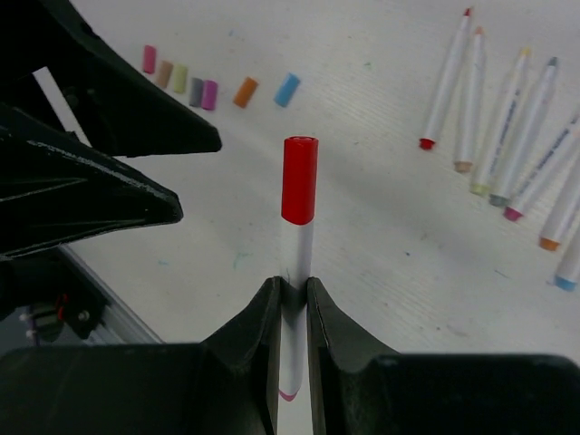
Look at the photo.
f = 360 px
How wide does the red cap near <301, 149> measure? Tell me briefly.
Approximately 11 mm.
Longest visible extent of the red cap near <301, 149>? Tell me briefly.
Roughly 30 mm.
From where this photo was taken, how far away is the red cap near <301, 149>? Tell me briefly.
About 121 mm from the camera.
